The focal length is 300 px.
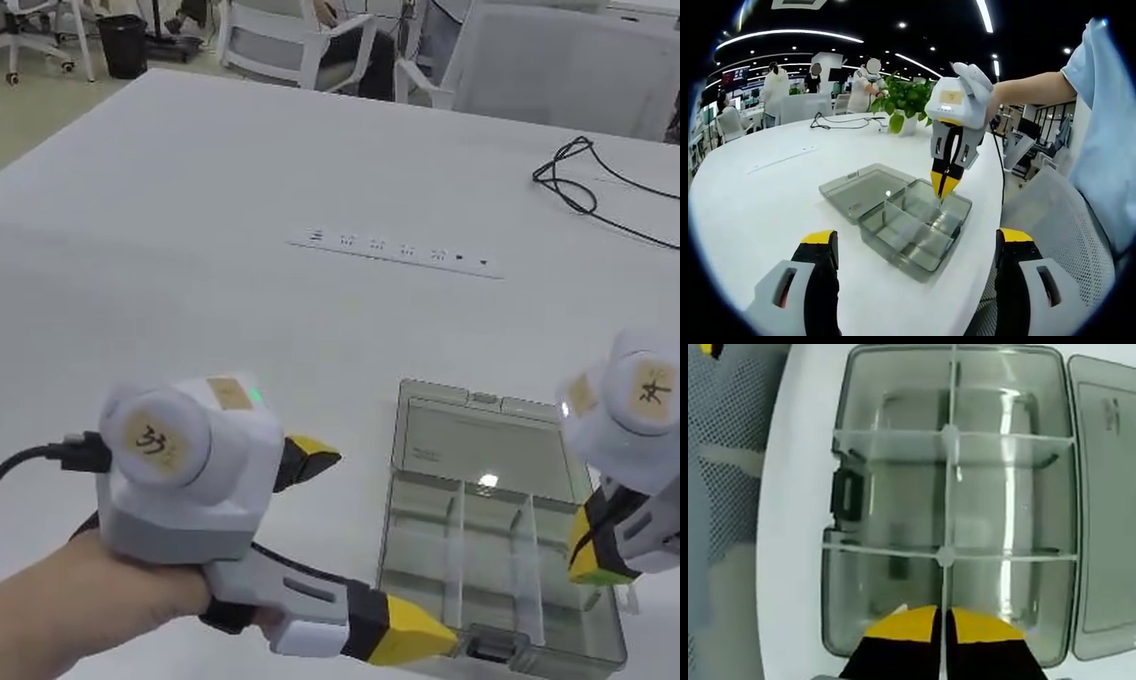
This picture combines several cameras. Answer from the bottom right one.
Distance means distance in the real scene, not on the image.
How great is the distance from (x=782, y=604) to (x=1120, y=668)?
23.7 cm

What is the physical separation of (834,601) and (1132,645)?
15.8 centimetres

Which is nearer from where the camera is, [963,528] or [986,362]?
[986,362]

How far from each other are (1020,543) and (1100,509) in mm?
51

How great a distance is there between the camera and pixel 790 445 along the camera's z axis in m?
0.197

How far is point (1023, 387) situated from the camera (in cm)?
15.9

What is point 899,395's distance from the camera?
186 millimetres

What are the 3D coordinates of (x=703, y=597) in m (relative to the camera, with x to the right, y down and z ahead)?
(-0.167, 0.072, 0.186)

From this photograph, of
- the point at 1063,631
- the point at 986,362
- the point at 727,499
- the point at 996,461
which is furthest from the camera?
the point at 727,499

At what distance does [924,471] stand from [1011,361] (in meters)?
0.083

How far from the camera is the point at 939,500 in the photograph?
0.575ft

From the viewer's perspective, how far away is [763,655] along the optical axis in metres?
0.187

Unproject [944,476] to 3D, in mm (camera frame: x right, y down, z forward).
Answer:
(19, -21, 176)

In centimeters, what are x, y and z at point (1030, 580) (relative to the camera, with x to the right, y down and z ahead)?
(6.9, 4.2, 16.2)

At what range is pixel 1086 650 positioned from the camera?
119 mm

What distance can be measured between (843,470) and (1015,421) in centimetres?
10.8

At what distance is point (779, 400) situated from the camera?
20.3 cm

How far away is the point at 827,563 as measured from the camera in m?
0.134

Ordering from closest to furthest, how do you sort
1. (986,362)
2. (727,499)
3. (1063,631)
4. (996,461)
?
(1063,631) < (986,362) < (996,461) < (727,499)

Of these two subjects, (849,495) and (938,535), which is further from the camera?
(938,535)

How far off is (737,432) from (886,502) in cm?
14.7

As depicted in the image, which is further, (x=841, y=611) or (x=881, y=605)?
(x=881, y=605)

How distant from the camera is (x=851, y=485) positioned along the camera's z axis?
0.157 m
